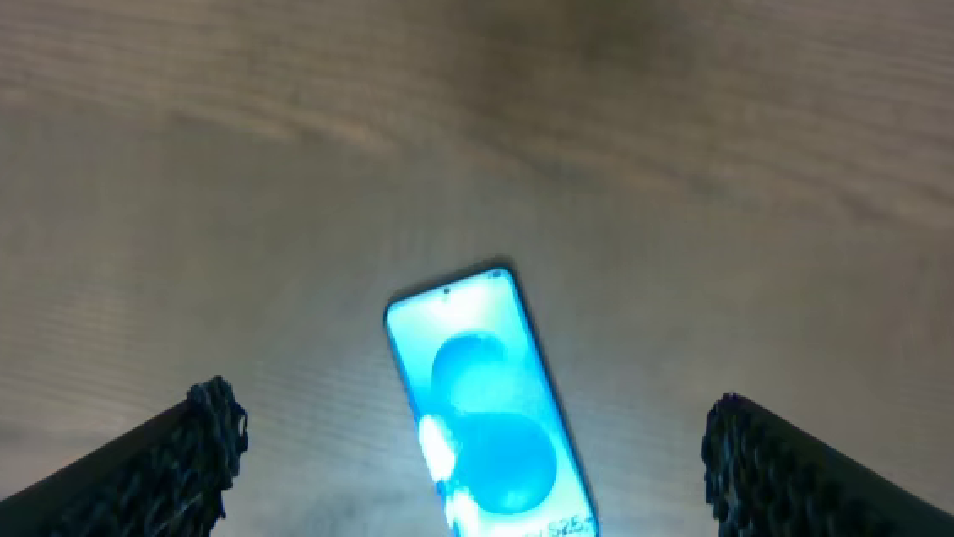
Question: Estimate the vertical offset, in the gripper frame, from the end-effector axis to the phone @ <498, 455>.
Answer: It's 16.4 cm down in the gripper's frame.

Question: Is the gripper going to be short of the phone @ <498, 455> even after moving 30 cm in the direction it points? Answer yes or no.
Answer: No.

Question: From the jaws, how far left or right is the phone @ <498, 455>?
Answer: Estimate: 1.5 cm right.

